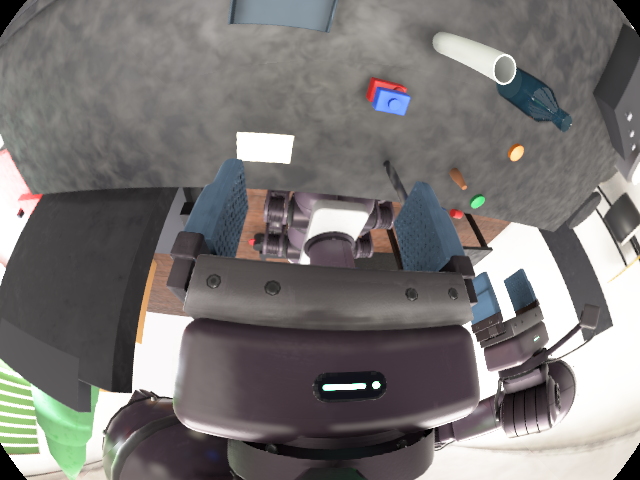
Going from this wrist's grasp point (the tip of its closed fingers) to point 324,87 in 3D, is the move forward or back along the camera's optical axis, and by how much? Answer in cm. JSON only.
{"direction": "forward", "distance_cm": 14.1}

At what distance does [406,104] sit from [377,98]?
42mm

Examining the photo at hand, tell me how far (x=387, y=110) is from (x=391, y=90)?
0.095 feet

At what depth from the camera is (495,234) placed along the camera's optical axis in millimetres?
2141

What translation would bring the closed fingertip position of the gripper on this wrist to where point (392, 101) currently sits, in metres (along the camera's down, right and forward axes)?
(-0.151, 0.088, 0.117)

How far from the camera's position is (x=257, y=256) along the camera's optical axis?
6.555ft

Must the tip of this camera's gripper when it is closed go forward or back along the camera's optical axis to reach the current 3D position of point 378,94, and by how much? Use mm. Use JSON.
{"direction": "forward", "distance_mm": 117}

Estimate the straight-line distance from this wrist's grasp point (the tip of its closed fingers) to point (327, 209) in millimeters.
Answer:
574

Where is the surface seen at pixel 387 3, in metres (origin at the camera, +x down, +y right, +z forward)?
(-0.294, 0.084, 0.165)

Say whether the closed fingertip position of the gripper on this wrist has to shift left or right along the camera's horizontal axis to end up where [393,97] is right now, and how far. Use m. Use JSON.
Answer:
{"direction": "right", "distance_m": 0.091}

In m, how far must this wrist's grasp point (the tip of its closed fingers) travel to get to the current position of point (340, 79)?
0.236

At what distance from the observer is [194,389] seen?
42 mm

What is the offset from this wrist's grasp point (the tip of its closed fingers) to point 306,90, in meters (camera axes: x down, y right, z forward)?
(-0.181, -0.024, 0.142)

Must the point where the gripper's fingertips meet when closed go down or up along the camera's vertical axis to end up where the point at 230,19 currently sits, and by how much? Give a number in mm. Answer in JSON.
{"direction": "up", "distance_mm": 223}

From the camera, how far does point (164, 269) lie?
205.2cm

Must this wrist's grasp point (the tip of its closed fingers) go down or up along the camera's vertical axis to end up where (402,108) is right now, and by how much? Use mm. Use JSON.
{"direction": "up", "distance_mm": 151}

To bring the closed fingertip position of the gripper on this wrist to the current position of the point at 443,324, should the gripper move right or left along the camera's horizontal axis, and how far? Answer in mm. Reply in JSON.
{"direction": "right", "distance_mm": 36}

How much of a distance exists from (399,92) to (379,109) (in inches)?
1.51

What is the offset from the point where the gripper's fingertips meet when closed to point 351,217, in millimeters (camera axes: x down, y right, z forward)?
(-46, 98, 608)

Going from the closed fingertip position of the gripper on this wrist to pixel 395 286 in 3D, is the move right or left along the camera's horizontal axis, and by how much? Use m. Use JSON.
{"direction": "right", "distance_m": 0.019}
